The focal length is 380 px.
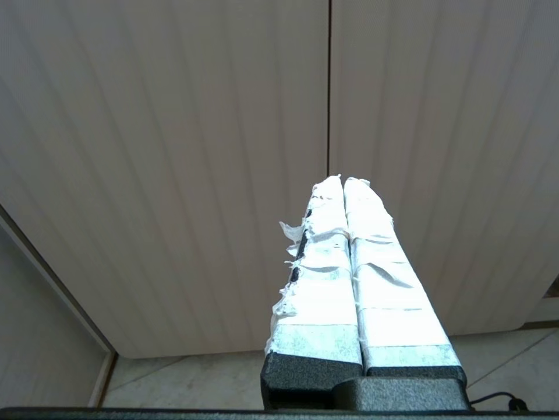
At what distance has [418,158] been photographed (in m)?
0.462

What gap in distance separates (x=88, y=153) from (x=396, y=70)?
357 mm

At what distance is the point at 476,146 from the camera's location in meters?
0.450

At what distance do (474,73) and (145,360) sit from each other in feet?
2.733

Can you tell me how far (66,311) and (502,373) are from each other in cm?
87.6

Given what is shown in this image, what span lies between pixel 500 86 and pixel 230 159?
31.4 cm

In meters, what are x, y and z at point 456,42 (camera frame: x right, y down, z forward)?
(0.176, -0.166, 0.366)

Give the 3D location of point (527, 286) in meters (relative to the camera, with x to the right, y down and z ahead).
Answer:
(0.454, 0.139, 0.657)

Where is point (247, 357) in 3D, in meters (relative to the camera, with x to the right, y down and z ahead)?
(-0.069, 0.323, 0.837)

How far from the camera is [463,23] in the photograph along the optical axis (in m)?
0.353

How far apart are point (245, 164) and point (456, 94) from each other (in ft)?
0.829

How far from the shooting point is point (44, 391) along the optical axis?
2.189ft

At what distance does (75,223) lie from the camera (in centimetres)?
54.1

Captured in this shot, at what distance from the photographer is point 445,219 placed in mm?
537

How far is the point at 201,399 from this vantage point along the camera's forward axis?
78.7cm

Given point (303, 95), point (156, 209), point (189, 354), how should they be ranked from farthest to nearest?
point (189, 354) > point (156, 209) > point (303, 95)

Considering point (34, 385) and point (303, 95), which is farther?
point (34, 385)

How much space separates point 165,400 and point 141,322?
0.661 ft

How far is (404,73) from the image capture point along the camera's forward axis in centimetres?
38.8

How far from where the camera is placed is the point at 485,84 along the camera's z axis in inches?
15.58

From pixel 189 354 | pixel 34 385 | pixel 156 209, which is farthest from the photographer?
pixel 189 354

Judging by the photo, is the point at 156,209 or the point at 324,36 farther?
the point at 156,209
